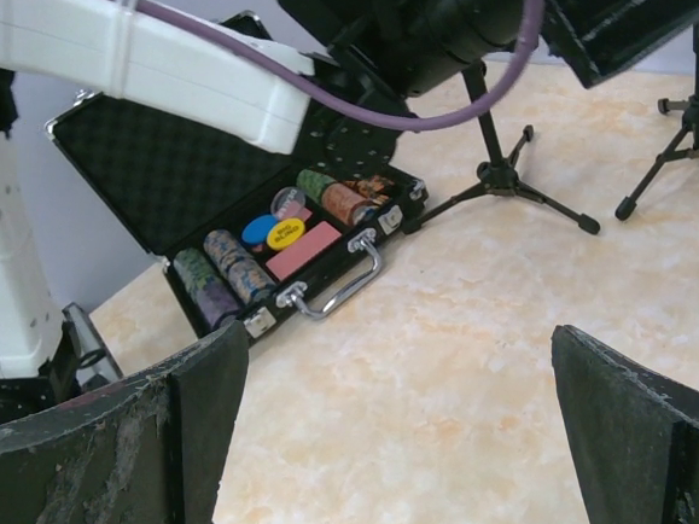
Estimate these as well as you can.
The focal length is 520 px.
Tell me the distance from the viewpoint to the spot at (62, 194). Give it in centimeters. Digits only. 75.4
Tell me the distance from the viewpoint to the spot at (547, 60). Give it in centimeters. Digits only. 75.6
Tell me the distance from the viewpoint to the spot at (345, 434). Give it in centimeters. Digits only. 44.3
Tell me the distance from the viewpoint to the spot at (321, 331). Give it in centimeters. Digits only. 54.7
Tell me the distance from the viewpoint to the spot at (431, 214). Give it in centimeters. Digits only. 58.6
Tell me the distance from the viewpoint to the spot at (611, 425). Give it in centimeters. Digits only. 10.0
